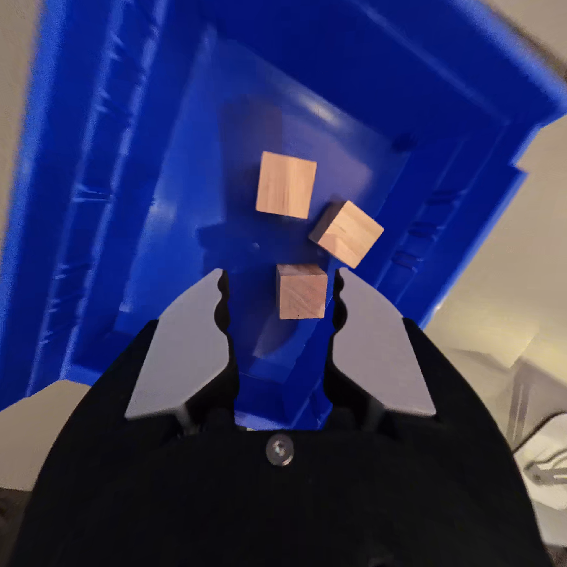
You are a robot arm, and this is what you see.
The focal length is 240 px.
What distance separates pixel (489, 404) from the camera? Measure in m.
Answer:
0.362 m.
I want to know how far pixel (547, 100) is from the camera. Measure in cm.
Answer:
11.5 cm.
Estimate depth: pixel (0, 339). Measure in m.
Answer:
0.120 m.
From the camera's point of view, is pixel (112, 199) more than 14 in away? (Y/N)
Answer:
N.
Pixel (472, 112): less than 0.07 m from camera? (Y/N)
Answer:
N.
